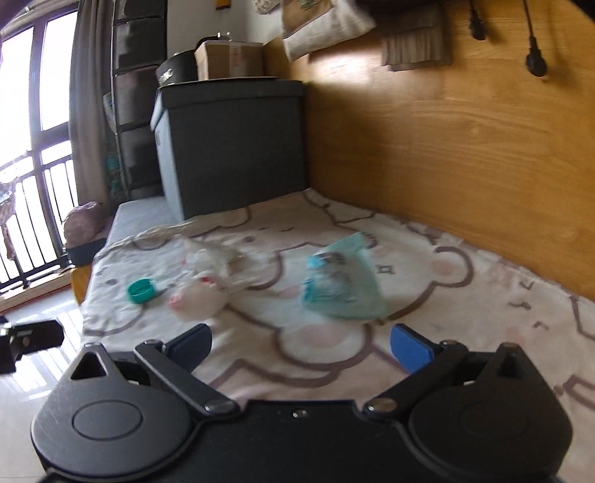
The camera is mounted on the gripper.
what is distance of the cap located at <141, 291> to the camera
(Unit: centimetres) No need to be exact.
38cm
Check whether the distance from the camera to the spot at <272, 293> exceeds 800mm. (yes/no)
no
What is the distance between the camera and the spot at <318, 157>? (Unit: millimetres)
699mm
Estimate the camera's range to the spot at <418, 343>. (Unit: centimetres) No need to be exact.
10cm
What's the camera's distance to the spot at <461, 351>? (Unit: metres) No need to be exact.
0.08m
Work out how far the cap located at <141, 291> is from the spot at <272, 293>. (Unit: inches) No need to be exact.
8in
